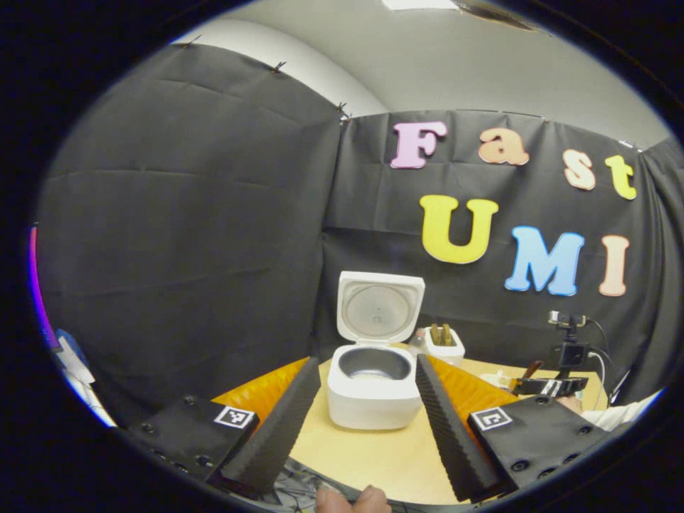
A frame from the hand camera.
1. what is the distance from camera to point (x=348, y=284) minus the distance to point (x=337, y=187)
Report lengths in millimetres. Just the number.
-666
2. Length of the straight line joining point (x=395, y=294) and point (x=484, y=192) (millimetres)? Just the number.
730
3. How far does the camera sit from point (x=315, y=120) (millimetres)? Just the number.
1174
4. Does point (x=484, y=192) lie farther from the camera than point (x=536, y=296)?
Yes.
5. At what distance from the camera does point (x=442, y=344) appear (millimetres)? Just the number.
697
